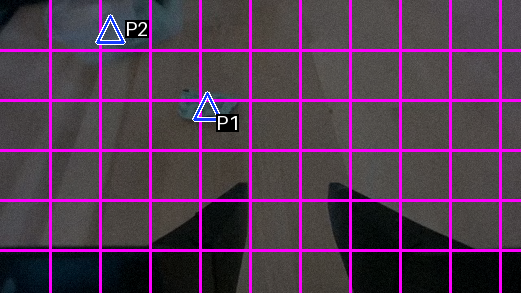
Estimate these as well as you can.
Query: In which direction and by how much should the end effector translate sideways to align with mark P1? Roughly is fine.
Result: From here, 6cm left.
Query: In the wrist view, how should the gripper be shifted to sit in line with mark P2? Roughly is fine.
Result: Move 19cm left and 8cm up.
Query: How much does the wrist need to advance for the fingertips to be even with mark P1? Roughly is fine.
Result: Around 14cm to go.
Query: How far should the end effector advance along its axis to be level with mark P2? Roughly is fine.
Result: Around 24cm to go.
